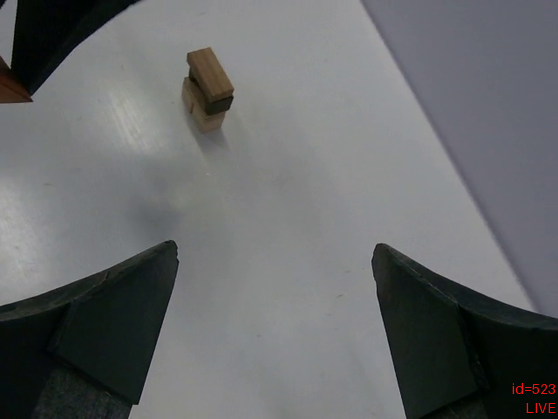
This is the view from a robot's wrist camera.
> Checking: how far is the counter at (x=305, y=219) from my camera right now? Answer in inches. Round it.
approximately 19 in
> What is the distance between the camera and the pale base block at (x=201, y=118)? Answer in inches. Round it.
approximately 17 in
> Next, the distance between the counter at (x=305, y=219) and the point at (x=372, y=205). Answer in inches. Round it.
approximately 5 in
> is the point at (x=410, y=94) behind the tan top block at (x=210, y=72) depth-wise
yes
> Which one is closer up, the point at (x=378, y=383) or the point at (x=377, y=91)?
the point at (x=378, y=383)
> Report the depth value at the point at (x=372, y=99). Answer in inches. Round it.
approximately 23 in
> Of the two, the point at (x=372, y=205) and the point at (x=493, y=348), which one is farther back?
the point at (x=372, y=205)
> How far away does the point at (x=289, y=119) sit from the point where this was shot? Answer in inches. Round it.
approximately 20 in
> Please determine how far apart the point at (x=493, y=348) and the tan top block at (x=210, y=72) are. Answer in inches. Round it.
approximately 15 in
